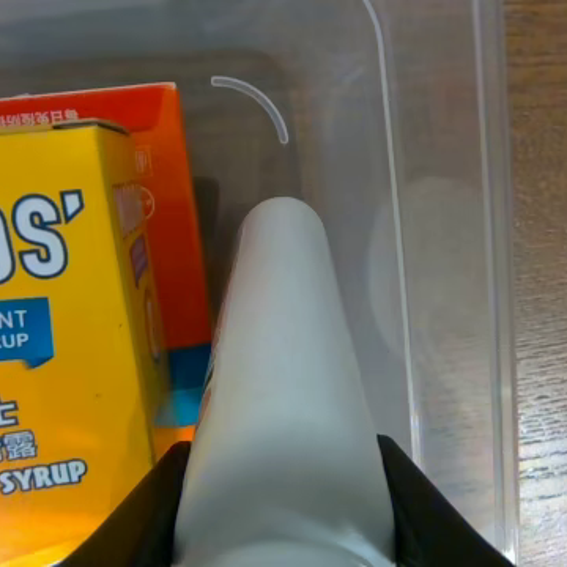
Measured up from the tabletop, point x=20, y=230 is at 89mm.
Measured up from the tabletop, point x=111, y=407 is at 89mm.
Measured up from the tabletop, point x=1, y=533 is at 88mm.
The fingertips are 93mm off the tabletop.
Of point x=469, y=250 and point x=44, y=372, point x=469, y=250 is lower.
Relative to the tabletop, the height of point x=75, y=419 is 89mm.
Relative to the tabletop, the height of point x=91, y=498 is 89mm.
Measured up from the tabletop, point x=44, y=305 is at 89mm.
